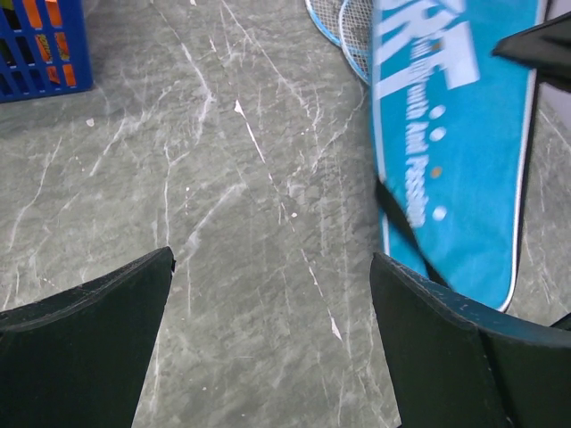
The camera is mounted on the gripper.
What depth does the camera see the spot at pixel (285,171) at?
Roughly 44.2 centimetres.
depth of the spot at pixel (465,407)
Roughly 7.2 centimetres.
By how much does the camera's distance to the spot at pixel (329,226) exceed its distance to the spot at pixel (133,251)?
Roughly 7.3 centimetres.
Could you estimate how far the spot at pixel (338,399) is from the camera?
Roughly 35.8 centimetres.
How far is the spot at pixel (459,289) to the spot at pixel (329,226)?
Roughly 17.0 centimetres.
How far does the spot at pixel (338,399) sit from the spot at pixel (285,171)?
Roughly 26.5 centimetres.
